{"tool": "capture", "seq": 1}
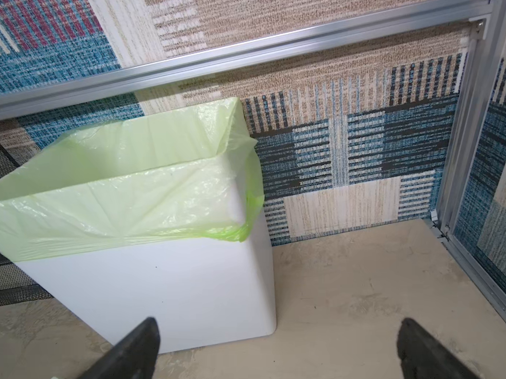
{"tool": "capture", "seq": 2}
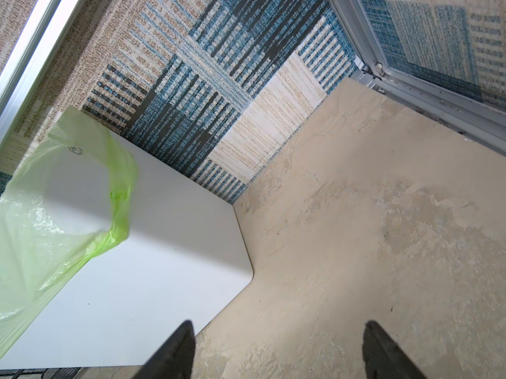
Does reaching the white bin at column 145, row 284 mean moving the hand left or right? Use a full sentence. In the photo, the white bin at column 145, row 284 is found to the left of the gripper.
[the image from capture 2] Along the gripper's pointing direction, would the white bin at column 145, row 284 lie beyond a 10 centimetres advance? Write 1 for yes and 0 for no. 1
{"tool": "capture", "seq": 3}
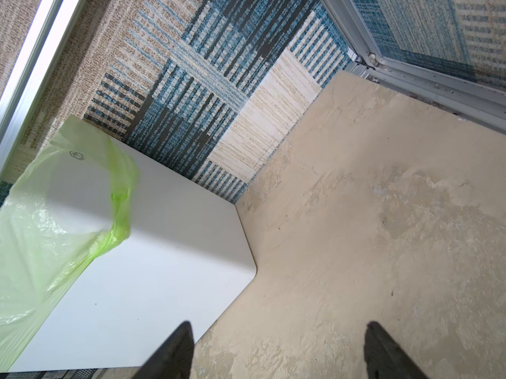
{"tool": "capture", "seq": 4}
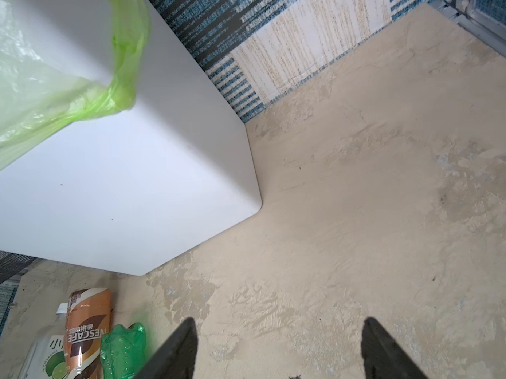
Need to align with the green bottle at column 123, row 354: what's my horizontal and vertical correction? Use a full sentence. To line the gripper up with the green bottle at column 123, row 354, it should move 20 centimetres left and 23 centimetres down.
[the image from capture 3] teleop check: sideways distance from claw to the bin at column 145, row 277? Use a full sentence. For the fingers to line up with the bin at column 145, row 277, the hand should shift 18 centimetres left.
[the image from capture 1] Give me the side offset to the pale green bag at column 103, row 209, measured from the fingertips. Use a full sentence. Relative to the jaws, the side-to-side position of the pale green bag at column 103, row 209 is 17 centimetres left.
